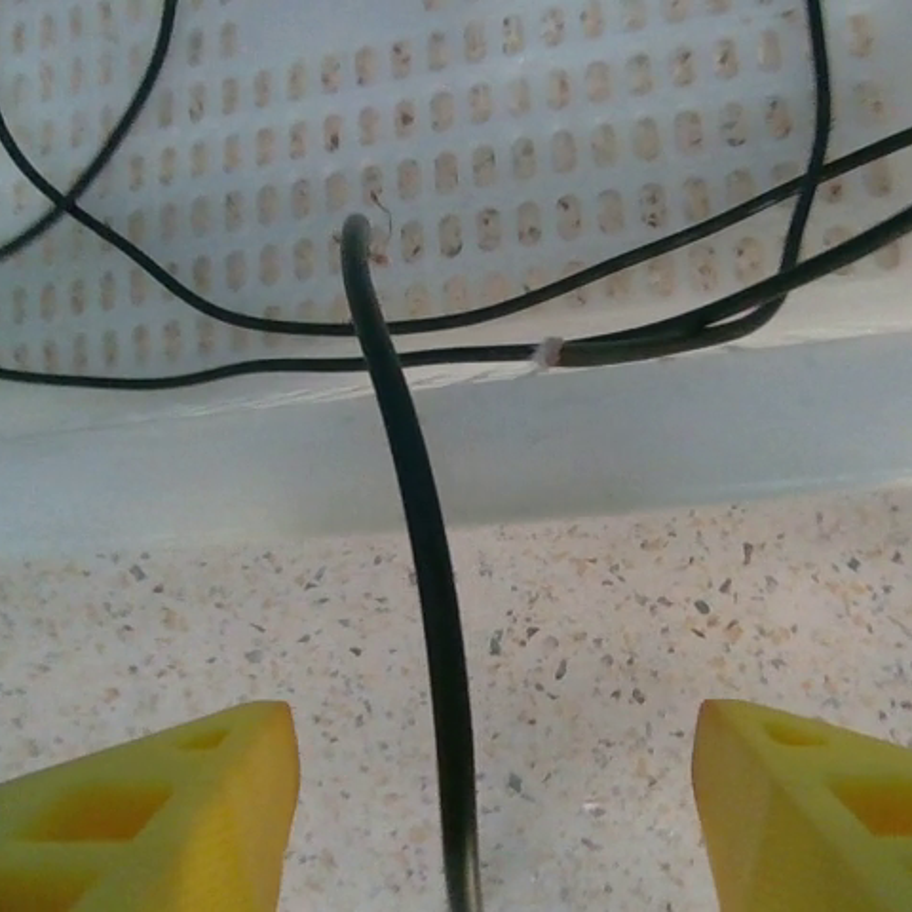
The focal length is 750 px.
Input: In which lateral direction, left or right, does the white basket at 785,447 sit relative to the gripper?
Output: Right.
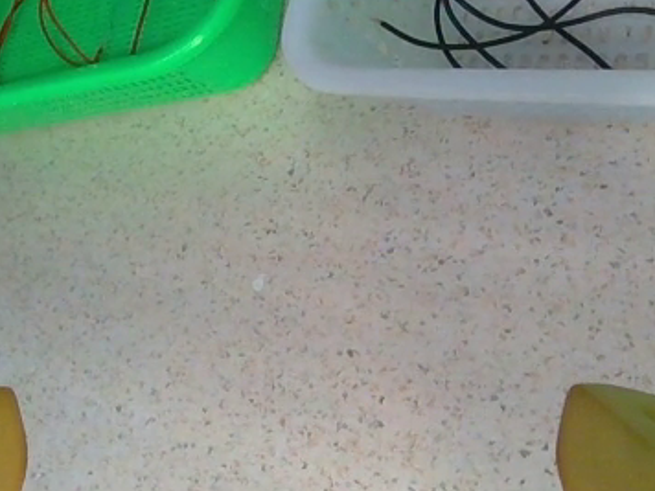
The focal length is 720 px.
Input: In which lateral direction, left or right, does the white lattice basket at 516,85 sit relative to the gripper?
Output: Right.
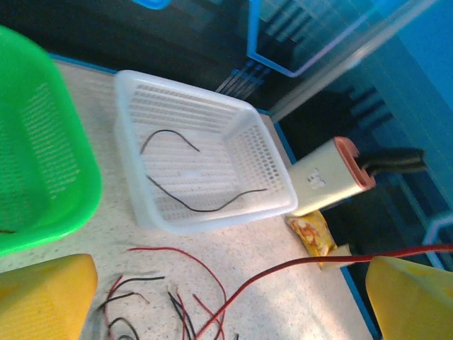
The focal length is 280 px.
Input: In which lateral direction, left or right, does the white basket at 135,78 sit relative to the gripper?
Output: Left.
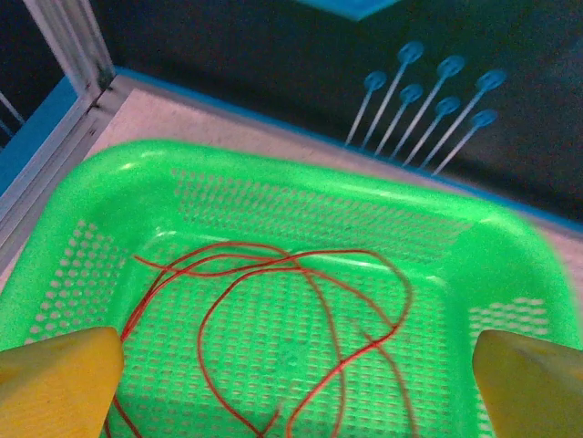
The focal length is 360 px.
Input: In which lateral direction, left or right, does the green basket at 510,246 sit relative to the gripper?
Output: Right.
